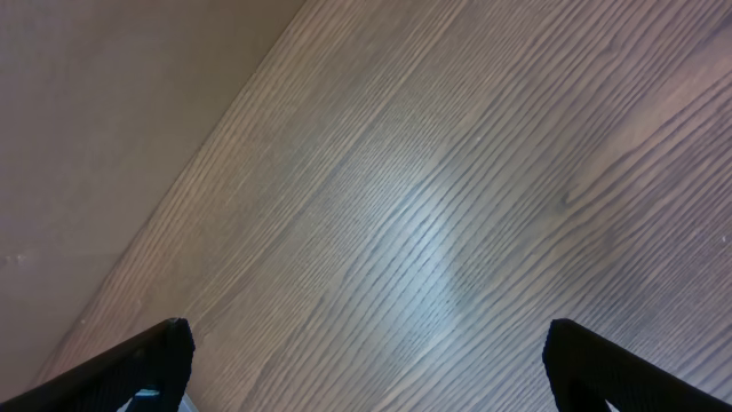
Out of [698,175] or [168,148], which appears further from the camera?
[168,148]

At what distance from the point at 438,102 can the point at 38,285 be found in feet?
1.694

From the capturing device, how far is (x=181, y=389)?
0.092 m

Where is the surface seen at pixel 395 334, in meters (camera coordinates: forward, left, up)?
(0.397, -0.035, -0.139)

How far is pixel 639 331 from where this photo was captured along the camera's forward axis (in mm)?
332

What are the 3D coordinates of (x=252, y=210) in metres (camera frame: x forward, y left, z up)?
(0.460, 0.137, -0.007)

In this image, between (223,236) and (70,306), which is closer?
(223,236)

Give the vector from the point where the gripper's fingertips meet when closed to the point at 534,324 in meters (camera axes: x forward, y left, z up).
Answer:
(0.263, -0.167, -0.081)

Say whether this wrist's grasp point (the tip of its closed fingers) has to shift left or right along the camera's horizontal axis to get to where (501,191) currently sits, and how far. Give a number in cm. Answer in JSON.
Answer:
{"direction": "right", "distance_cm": 14.1}

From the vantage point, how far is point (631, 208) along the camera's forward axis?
341 millimetres

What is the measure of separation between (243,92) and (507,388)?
1.489ft

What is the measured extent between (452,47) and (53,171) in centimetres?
42.6

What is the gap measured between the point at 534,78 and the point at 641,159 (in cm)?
12.5

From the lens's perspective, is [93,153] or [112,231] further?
[112,231]

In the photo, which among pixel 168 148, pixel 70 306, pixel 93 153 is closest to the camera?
pixel 93 153

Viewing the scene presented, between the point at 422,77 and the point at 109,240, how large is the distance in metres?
0.444

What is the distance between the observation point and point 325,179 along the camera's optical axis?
43.3 centimetres

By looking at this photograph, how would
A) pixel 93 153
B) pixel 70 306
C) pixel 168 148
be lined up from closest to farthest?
1. pixel 93 153
2. pixel 168 148
3. pixel 70 306

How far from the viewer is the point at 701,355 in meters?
0.318

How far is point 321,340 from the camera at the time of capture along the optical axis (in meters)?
0.421

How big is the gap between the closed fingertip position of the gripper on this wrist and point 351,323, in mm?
332

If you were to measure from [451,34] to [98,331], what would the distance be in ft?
1.985

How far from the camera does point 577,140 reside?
35.8 centimetres

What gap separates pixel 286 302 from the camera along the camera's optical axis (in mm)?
437

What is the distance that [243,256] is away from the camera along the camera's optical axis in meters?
0.459

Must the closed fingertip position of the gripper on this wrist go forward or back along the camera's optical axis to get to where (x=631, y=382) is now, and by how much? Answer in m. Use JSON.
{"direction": "back", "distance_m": 0.030}

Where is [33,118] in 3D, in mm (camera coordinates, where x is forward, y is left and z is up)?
(318, 284, 74)
